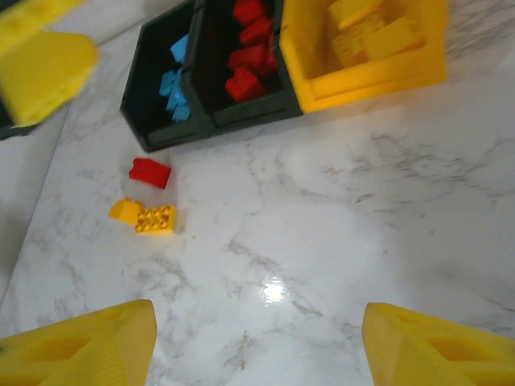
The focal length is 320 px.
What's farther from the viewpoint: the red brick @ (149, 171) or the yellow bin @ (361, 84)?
I'd go with the red brick.
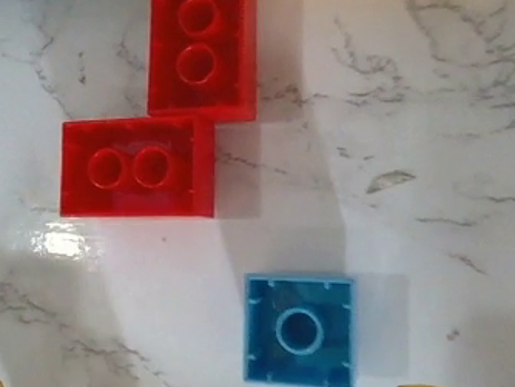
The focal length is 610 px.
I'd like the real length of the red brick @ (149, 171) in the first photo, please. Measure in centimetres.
I make the red brick @ (149, 171) in the first photo about 4.8 cm.
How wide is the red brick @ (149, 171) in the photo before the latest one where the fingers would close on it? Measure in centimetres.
Approximately 3.2 cm.
